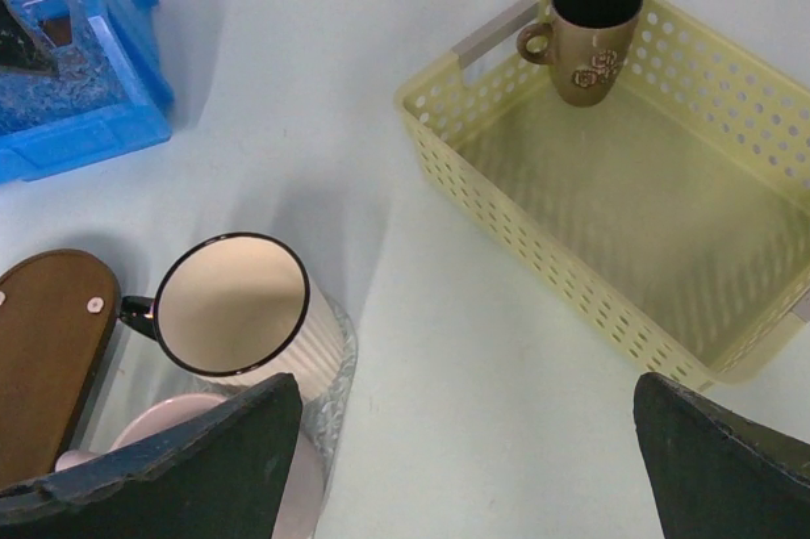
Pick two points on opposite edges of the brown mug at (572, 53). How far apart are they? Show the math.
Physical size ≈ 8.0 cm
Opposite edges: (520, 53), (626, 53)
Apparent size = 626 − 520 = 106 px
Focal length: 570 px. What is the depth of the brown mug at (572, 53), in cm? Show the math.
Depth = focal length × physical size / apparent size = 570 × 8.0 / 106 = 43.0 cm
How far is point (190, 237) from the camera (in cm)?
45.1
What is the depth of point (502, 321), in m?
0.41
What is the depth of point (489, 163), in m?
0.46
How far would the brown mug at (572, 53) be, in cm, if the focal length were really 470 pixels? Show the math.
Depth = focal length × physical size / apparent size = 470 × 8.0 / 106 = 35.5 cm
